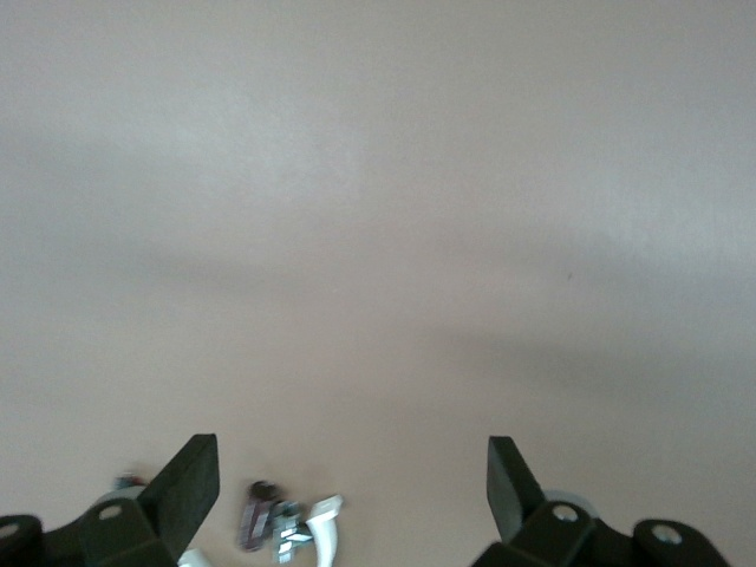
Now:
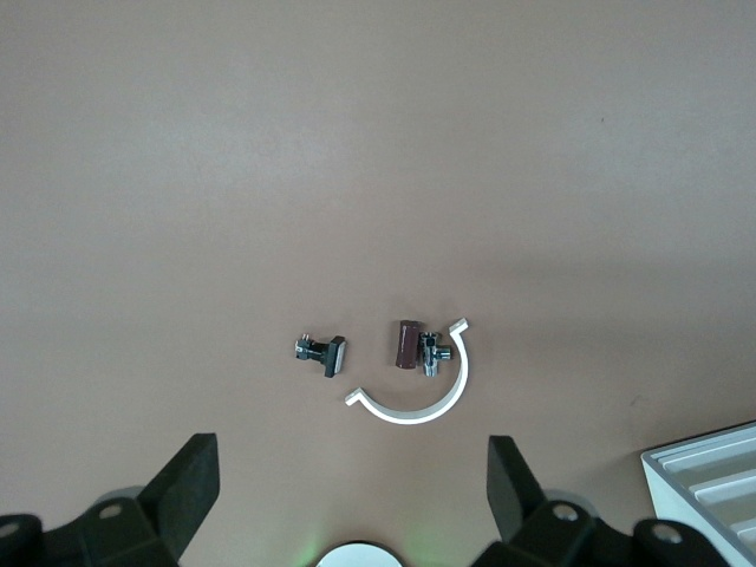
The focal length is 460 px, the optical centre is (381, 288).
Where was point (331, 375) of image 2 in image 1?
hidden
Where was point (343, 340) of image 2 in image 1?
hidden
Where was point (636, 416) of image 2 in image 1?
out of view
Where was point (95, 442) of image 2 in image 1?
out of view
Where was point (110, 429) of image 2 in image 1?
out of view
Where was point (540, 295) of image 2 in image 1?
[444, 488]
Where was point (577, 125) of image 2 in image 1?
[532, 277]
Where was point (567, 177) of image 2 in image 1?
[507, 344]
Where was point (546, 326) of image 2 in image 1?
[446, 527]
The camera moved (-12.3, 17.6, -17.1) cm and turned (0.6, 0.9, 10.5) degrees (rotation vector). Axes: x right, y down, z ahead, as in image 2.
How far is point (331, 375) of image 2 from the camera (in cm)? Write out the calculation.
Match in image 1: hidden, so can't triangulate
Estimated depth ≈ 61.8 cm
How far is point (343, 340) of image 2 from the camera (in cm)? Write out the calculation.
Match in image 1: hidden, so can't triangulate
Estimated depth ≈ 62.6 cm
